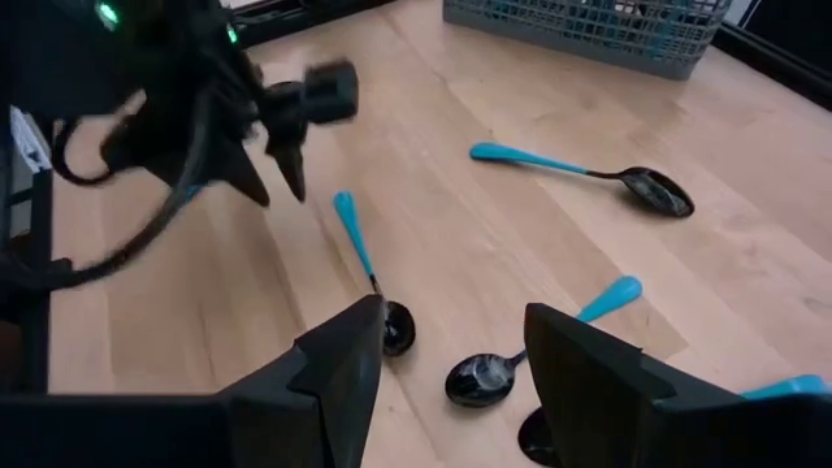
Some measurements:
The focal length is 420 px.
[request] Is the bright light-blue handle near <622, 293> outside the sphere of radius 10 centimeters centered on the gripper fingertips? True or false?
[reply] True.
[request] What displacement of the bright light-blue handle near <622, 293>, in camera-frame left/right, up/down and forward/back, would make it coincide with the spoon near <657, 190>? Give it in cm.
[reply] 5.0 right, then 8.1 up, then 4.1 forward
